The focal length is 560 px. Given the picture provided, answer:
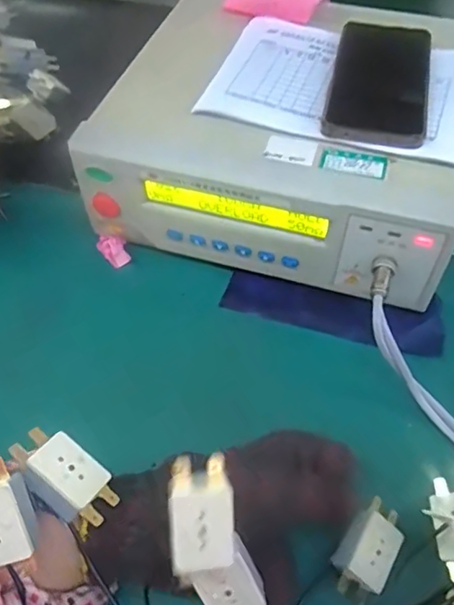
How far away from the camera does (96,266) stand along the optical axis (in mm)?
505

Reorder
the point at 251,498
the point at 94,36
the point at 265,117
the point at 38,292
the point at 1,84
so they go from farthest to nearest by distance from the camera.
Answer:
1. the point at 94,36
2. the point at 1,84
3. the point at 38,292
4. the point at 265,117
5. the point at 251,498

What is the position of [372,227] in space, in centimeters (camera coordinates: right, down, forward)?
(10.5, -5.5, 40.5)

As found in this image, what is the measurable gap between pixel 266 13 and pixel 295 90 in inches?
5.53

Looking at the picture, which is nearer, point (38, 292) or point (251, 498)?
point (251, 498)

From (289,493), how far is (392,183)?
0.769ft

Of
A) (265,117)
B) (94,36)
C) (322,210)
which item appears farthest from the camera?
(94,36)

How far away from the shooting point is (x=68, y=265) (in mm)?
506

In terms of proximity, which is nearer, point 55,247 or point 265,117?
point 265,117

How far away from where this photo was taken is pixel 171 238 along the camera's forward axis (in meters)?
0.482

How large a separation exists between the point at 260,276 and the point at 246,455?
19.7 centimetres

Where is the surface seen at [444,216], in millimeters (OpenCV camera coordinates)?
(150, -60, 387)

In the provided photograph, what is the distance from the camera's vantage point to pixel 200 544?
0.248 metres

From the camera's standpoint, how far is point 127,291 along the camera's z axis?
1.655 feet

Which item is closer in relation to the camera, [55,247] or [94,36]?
[55,247]

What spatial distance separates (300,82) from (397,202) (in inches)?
5.96

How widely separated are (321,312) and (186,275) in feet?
0.404

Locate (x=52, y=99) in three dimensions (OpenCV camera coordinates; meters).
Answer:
(-0.184, -0.214, 0.587)

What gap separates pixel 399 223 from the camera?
15.61 inches

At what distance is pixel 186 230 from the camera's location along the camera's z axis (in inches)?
18.49

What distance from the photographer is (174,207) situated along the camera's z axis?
1.504 ft

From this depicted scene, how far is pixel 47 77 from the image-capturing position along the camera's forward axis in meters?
0.552

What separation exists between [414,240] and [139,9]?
0.705 meters
